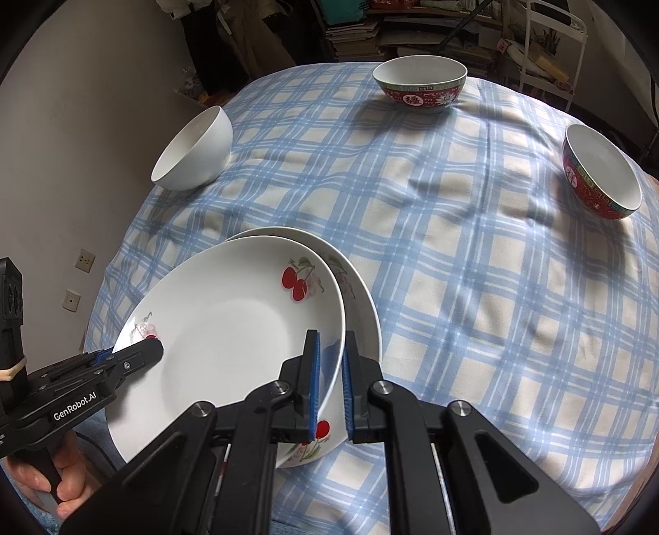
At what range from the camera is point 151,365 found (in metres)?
0.155

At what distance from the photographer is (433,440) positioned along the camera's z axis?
6.4 cm

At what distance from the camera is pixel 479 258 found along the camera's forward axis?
0.174m

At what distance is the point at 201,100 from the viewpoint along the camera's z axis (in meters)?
0.818

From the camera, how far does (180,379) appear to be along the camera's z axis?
0.494 ft

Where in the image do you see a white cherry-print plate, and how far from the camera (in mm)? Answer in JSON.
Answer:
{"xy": [230, 329], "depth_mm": 161}

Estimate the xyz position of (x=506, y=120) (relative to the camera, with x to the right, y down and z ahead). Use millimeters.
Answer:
(210, -180, 203)

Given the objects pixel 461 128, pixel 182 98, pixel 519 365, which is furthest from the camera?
pixel 182 98

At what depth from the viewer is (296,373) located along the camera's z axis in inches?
3.48

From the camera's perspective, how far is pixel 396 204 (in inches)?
8.20

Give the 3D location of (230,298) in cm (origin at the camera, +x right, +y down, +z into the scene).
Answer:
(-7.1, 1.8, 17.4)

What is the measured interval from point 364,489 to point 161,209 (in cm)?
45.2

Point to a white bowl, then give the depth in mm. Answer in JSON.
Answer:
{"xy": [193, 150], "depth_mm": 236}

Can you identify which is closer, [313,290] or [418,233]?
[313,290]

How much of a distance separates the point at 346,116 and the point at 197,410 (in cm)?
32.3

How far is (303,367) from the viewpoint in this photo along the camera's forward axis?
0.297ft

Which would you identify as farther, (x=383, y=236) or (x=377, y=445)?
(x=383, y=236)

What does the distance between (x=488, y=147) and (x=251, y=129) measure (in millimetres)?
313

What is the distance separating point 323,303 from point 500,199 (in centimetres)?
17.9
